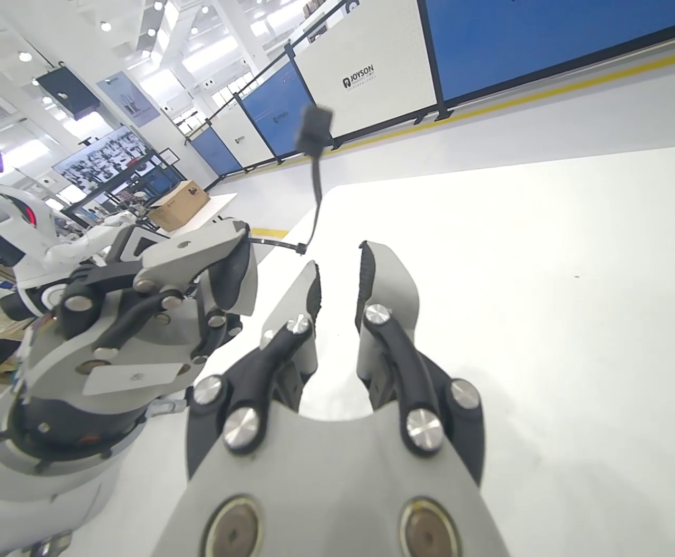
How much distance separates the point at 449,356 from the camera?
0.842 ft

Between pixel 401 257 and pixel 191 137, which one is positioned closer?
pixel 401 257

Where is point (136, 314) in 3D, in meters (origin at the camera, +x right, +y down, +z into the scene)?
(-0.098, 0.024, 0.107)

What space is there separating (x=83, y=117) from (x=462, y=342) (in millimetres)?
5455

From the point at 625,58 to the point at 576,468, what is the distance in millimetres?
2547

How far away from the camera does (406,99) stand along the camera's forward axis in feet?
7.452

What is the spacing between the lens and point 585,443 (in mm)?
176

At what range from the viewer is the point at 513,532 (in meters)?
0.164

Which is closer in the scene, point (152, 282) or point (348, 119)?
point (152, 282)

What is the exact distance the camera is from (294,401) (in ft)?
0.270

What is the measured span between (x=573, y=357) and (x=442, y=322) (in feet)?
0.383

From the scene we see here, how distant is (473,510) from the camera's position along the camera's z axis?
0.046m

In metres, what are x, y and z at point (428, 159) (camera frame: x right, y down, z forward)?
(0.605, -0.812, 1.871)

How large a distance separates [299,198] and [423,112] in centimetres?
151.9

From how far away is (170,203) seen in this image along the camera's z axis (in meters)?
1.483

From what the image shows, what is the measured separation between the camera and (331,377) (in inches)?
11.79

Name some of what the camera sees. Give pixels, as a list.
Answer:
- zip tie (316,179)

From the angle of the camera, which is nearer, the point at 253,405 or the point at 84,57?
the point at 253,405
